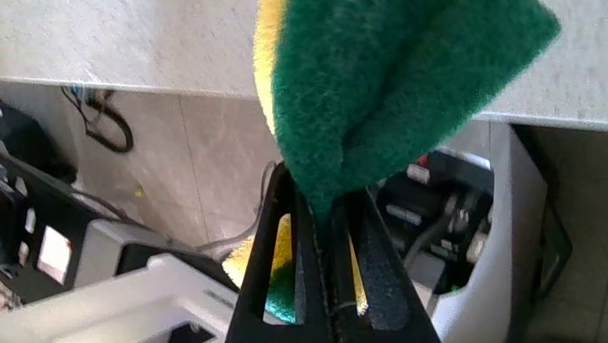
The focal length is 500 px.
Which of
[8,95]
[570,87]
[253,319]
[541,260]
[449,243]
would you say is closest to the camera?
[253,319]

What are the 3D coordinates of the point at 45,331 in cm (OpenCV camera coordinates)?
(-17.6, 10.9, 32.4)

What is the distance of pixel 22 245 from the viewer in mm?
581

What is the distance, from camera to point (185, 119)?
5.164ft

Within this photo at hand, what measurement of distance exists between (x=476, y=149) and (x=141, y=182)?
1.271 metres

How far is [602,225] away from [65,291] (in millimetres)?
1026

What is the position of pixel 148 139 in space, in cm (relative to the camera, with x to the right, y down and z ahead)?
(-53.6, -11.0, 169.5)

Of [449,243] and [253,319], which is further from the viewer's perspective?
[449,243]

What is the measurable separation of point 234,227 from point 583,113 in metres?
1.473

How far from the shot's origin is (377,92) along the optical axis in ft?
0.335

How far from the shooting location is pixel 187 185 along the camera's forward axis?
169.1 cm

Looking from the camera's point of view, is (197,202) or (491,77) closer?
(491,77)

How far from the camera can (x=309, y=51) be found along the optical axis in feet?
0.310

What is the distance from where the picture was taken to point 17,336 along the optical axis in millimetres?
308

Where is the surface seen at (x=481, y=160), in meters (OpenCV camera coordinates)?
(0.307, -0.017, 0.903)

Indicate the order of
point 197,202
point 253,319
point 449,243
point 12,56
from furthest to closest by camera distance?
point 197,202 → point 449,243 → point 12,56 → point 253,319

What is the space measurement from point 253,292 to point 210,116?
4.812 ft

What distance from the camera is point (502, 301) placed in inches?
38.57

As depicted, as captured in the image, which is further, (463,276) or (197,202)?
(197,202)

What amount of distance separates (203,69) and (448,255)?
93.2 centimetres

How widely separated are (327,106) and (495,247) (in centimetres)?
93.4

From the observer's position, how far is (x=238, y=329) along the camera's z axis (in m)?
0.079

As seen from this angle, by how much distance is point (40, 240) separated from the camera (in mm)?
573
